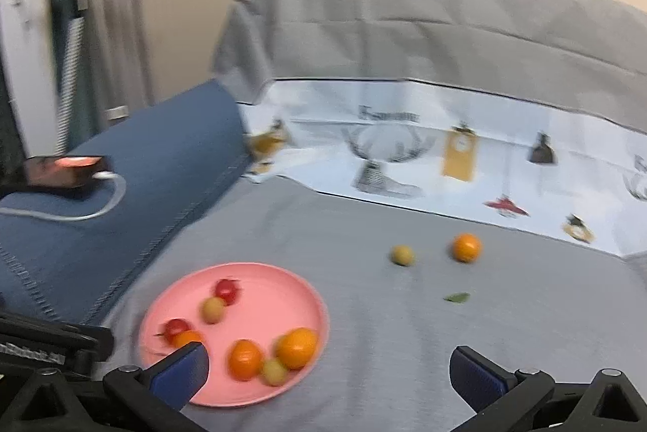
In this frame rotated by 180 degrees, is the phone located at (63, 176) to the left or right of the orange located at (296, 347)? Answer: right
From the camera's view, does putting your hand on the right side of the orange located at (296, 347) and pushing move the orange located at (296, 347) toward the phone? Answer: yes
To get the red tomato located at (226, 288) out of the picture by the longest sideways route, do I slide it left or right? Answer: right
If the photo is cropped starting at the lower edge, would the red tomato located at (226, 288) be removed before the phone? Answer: yes
